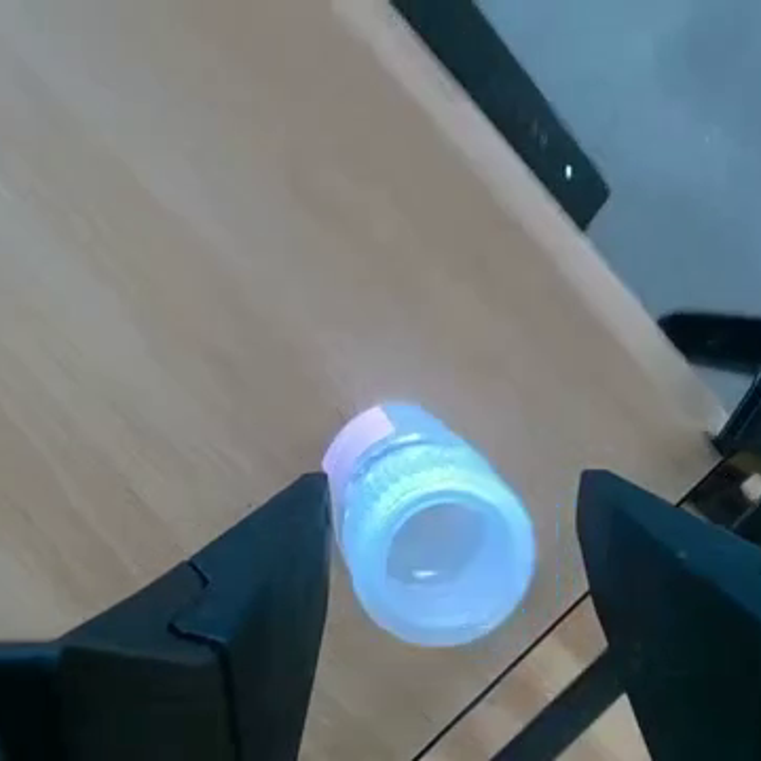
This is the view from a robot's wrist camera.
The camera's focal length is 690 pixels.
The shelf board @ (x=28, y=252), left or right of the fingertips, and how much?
Left 94 mm.
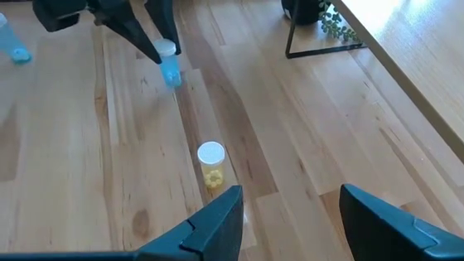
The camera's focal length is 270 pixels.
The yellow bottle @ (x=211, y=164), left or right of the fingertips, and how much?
Left 68 mm.
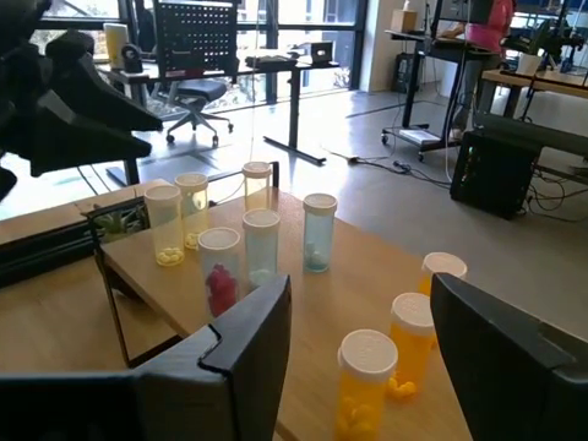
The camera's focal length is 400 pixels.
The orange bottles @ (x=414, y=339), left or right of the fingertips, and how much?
Right 32 mm.
